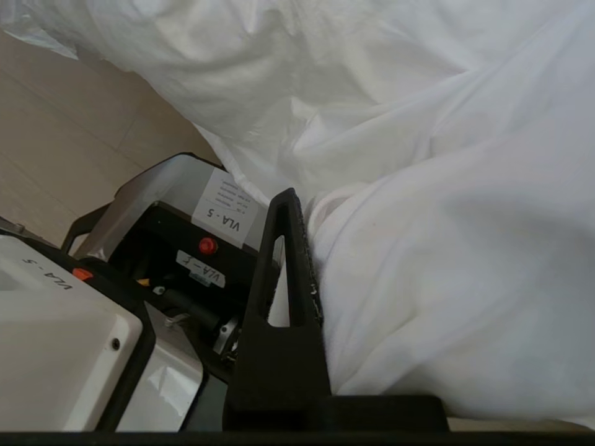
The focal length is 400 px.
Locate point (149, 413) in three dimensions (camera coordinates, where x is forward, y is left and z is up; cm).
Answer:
(30.1, 11.6, -14.8)

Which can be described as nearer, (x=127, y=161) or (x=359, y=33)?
(x=359, y=33)

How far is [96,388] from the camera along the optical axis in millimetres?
311

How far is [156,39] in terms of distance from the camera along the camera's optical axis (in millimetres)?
394

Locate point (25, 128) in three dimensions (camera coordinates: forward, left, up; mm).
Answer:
(1093, 780, 271)

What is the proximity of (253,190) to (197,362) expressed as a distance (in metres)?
0.264

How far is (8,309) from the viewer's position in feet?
0.817

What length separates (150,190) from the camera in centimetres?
71.1

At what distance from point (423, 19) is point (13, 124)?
4.110 feet

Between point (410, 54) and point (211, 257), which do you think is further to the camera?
point (211, 257)

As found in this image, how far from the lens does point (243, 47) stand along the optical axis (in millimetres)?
357

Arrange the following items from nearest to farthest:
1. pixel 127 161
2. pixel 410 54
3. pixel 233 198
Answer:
1. pixel 410 54
2. pixel 233 198
3. pixel 127 161

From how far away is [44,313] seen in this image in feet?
0.882

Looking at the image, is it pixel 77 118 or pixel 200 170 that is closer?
pixel 200 170

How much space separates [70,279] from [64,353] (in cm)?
9.9

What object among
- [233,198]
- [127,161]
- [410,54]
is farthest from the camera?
[127,161]

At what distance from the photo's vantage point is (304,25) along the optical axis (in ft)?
1.013

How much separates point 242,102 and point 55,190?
0.865m

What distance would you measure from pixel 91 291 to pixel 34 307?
85 millimetres

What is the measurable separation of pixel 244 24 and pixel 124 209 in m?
0.506

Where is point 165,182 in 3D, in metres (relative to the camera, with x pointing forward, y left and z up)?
(0.701, 0.237, 0.072)

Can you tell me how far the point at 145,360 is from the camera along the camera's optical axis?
311mm

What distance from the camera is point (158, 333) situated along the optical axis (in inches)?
12.89
